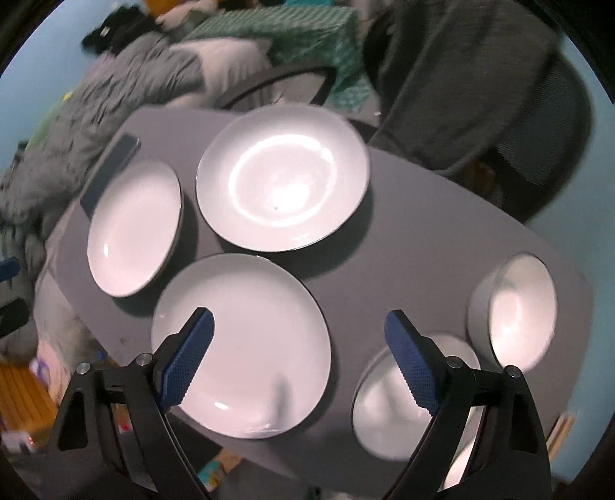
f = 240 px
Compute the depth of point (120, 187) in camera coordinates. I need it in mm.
217 mm
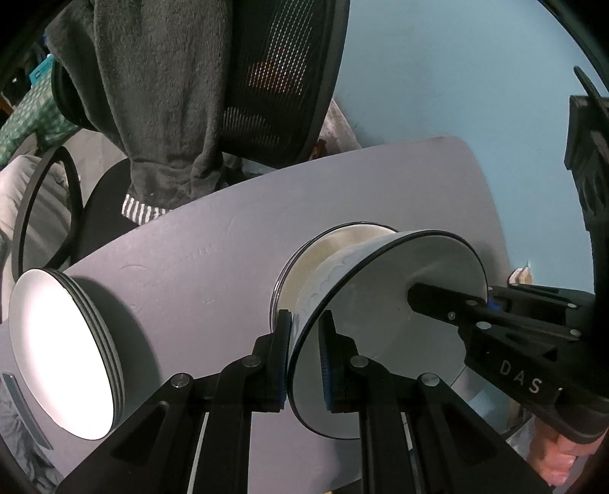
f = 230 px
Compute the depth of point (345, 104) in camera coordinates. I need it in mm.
475 mm
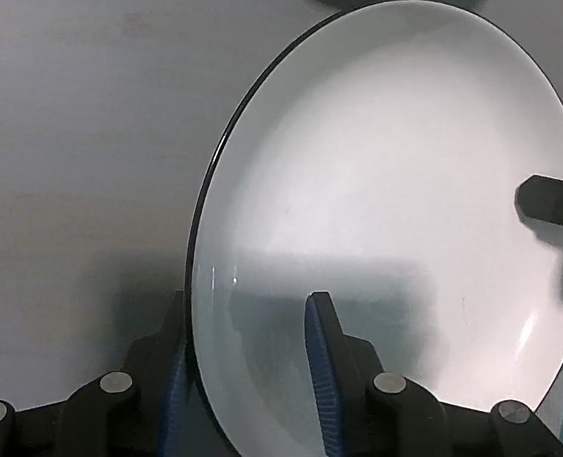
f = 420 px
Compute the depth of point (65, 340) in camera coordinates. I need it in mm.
103 mm
